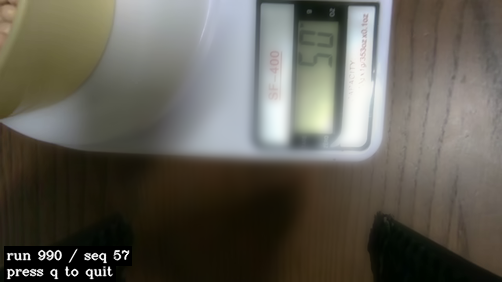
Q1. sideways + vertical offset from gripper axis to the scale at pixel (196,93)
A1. Aligning the claw with the scale at pixel (196,93) in the gripper frame takes 2.6 centimetres left and 4.0 centimetres up.

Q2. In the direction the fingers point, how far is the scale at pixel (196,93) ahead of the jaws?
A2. Depth-wise, along the approach, the scale at pixel (196,93) lies in front of the fingers by 4.7 centimetres.

